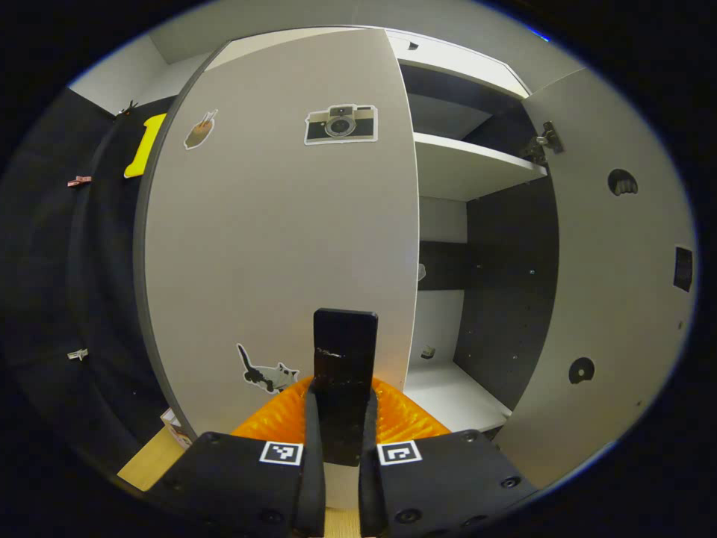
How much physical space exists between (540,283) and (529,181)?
174mm

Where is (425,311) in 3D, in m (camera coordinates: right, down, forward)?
(0.156, 0.111, 0.529)

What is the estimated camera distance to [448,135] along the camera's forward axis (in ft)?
1.49

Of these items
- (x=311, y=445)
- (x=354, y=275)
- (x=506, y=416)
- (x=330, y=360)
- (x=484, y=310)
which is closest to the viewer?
(x=311, y=445)

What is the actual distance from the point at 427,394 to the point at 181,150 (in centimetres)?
57.1

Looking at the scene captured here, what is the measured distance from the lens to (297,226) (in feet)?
0.49

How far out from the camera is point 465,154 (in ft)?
0.80

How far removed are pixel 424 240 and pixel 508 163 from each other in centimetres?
28.9

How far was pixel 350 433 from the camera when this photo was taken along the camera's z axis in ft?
0.34

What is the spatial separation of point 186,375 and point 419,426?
23.3 cm

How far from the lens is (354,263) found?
0.15 meters

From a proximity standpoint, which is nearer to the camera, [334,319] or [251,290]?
[334,319]

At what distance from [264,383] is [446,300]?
46.4 centimetres

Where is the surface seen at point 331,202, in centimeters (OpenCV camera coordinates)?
(-1.6, -4.9, 14.6)

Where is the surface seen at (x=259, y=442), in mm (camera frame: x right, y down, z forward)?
(-34, 71, 59)

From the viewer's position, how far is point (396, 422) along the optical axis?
0.273 ft

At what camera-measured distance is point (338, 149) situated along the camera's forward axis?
14.4 centimetres

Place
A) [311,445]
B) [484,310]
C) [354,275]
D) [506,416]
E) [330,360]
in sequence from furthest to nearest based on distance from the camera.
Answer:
[484,310], [506,416], [354,275], [330,360], [311,445]

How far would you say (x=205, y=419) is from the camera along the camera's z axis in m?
0.18

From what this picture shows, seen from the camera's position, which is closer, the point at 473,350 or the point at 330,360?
the point at 330,360

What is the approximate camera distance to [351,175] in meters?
0.14

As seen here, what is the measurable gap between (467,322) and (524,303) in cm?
20.6

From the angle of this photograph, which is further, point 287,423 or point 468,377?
point 468,377
